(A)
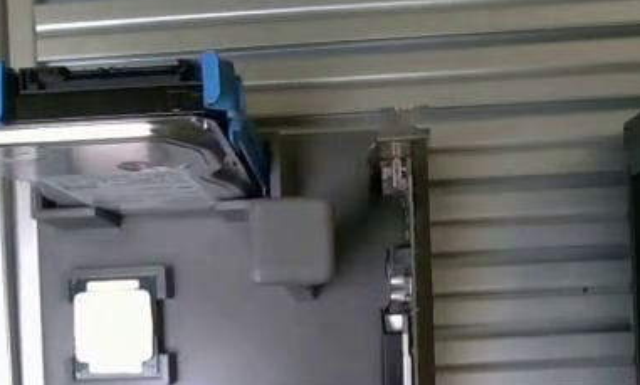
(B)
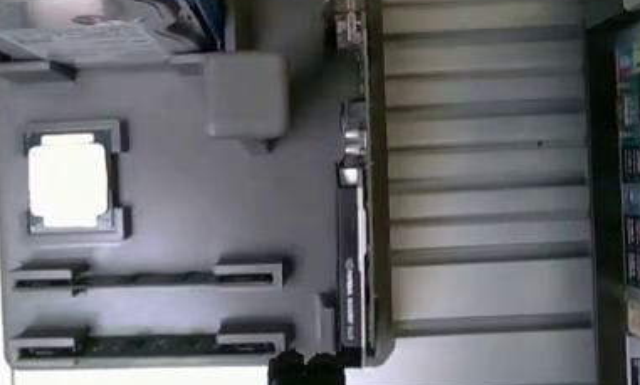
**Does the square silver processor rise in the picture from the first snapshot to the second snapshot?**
Yes.

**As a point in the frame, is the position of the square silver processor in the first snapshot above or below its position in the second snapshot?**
Below.

